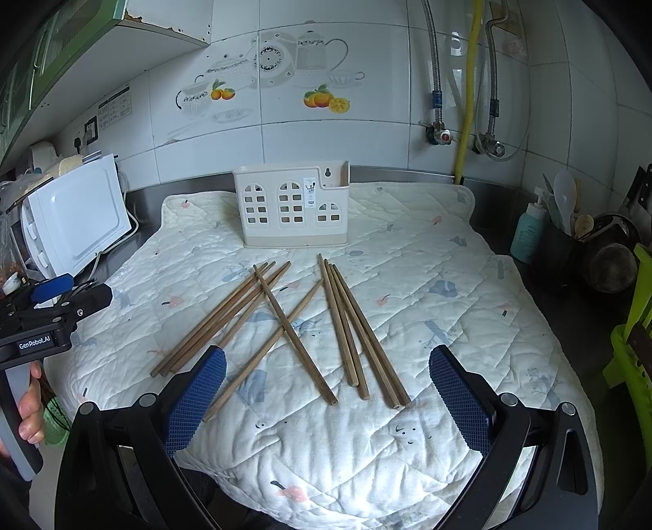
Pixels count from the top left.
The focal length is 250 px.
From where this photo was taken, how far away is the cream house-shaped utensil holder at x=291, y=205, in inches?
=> 15.8 in
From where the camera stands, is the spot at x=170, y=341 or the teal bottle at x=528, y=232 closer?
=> the spot at x=170, y=341
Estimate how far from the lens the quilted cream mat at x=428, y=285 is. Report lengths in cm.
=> 34.0 cm
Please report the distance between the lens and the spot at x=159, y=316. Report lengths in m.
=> 0.294 m
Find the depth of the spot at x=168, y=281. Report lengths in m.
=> 0.362 m
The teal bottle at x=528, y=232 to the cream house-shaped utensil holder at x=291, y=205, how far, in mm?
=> 465 mm
